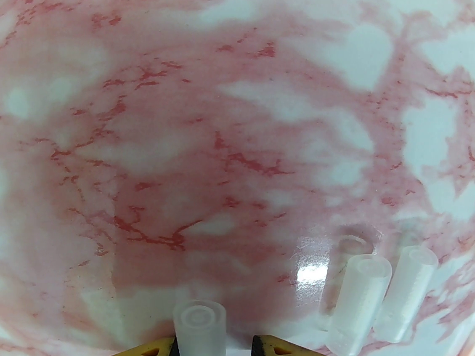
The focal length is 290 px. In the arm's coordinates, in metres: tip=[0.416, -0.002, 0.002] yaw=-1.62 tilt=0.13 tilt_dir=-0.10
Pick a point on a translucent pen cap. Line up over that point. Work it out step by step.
Translucent pen cap: at (198, 320)
Where the gripper would land: (200, 338)
Offset right in the image ≈ 0.000 m
Offset up in the image ≈ 0.019 m
Image right, in the arm's axes = (cos(yaw), sin(yaw)) = (cos(-1.62), sin(-1.62)) = (-0.049, -0.999)
Image up, in the arm's axes = (-sin(yaw), cos(yaw)) = (0.999, -0.049)
Move = offset right * image right + offset up * image up = 0.000 * (-0.049, -0.999) + 0.019 * (0.999, -0.049) = (0.019, -0.001) m
Goal = tip + move = (0.416, -0.002) + (0.019, -0.001) = (0.435, -0.003) m
Distance to move = sqrt(0.019^2 + (-0.001)^2) = 0.019 m
Lined up already (within 0.02 m)? 0.019 < 0.02, so yes
